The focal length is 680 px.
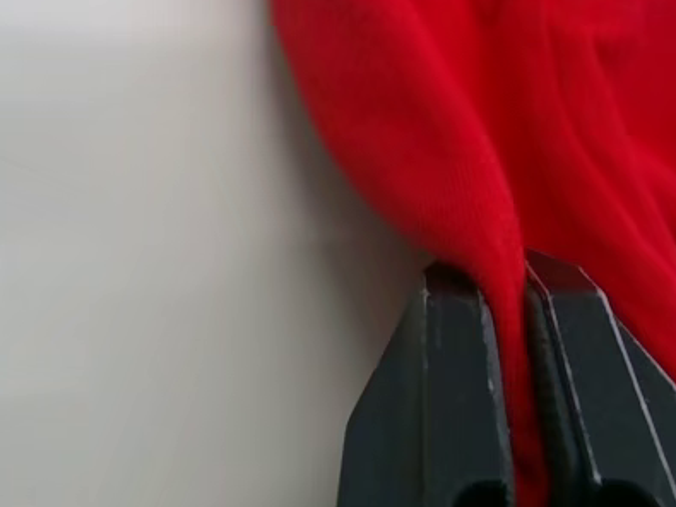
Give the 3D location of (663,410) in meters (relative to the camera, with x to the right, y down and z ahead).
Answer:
(0.031, 0.015, 0.061)

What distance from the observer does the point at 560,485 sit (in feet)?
0.204

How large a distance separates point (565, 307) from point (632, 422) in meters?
0.014

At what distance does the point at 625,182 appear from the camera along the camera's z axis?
11.0cm

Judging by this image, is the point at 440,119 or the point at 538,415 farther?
the point at 440,119

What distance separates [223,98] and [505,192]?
0.062 meters

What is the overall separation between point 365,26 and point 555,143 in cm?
3.7

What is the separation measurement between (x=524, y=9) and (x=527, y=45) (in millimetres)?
13

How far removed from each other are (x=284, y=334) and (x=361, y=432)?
0.044 m

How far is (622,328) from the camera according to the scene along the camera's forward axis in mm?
68

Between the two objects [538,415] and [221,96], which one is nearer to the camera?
[538,415]

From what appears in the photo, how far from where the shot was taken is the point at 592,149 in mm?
114

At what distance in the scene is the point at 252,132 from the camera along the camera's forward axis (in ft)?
0.401

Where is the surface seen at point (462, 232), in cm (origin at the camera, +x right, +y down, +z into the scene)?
(1.5, -0.3, 8.0)

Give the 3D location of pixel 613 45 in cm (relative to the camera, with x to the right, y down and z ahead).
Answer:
(6.1, -4.6, 14.1)

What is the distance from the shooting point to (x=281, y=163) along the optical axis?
4.71 inches

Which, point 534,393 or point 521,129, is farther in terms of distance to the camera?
point 521,129

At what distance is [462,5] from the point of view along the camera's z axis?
14.0 cm

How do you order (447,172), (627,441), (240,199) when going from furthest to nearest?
(240,199), (447,172), (627,441)

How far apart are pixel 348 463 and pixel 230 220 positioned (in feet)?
0.197

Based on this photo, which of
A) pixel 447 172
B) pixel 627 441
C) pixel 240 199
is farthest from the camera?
pixel 240 199

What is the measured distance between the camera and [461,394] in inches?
2.45

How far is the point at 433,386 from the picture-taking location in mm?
63
